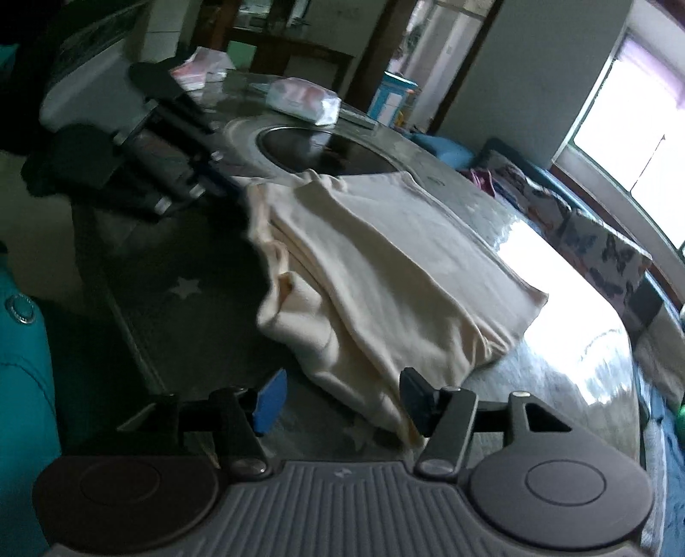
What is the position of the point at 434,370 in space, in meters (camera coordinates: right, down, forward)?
(0.062, 0.050, 0.206)

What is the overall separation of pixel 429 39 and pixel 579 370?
460.6 cm

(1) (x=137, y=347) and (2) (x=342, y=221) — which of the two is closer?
(1) (x=137, y=347)

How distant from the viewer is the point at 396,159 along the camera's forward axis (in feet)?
1.790

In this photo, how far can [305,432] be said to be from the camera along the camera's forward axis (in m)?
0.165

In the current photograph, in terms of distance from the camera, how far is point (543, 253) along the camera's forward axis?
0.523m

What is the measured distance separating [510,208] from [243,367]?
173.5cm

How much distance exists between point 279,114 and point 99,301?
19.90 inches

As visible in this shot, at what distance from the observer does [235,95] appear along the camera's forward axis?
0.546m

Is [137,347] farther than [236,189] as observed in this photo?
No

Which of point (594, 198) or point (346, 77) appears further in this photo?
point (346, 77)

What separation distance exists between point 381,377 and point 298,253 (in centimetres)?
11.0

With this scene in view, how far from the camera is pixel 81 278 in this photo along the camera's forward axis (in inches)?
6.61

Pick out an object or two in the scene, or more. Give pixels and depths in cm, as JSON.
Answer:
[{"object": "plastic-wrapped packet", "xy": [306, 101], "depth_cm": 49.6}]

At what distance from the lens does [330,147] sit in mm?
476

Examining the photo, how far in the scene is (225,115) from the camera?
44.4 cm

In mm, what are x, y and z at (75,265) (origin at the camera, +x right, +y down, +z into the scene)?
(-196, -23, 171)

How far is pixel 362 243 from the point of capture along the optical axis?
266 mm
